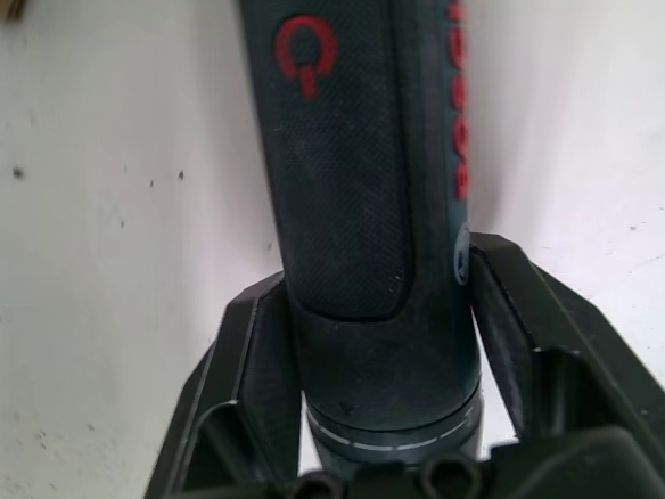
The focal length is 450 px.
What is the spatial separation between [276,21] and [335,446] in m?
0.077

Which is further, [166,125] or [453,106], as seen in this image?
[166,125]

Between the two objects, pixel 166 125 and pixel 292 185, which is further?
pixel 166 125

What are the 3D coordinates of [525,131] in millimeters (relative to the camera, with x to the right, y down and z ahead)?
(42, -25, 95)

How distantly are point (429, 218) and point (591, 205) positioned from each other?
0.178 ft

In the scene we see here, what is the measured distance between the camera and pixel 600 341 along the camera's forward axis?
62 millimetres

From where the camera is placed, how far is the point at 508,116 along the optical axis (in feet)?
0.308

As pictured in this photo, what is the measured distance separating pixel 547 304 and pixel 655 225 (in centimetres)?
5.8

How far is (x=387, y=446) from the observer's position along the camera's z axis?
0.085 m

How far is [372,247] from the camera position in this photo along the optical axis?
7.2cm

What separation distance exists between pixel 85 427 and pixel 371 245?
123 mm

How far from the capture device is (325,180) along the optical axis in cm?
7.0

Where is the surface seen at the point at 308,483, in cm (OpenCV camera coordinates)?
(-0.3, 3.1, 5.9)

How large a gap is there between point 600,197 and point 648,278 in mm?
26

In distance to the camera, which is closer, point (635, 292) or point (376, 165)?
point (376, 165)

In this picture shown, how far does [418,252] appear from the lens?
0.235 ft

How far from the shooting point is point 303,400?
0.097m

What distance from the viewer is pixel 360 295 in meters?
0.075

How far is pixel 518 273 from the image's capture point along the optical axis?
7.2cm

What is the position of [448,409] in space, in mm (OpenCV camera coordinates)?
(22, 30, 84)
